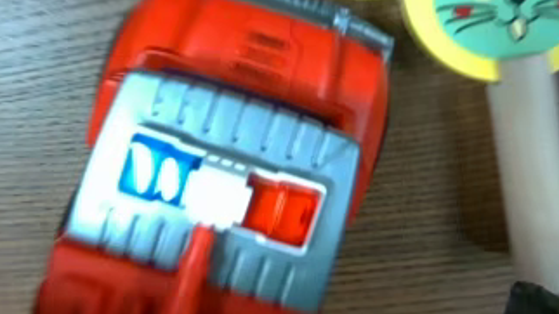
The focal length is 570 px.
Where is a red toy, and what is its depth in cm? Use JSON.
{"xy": [236, 132], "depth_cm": 8.4}
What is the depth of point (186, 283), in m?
0.082
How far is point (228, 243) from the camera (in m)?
0.085
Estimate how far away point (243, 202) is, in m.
0.080
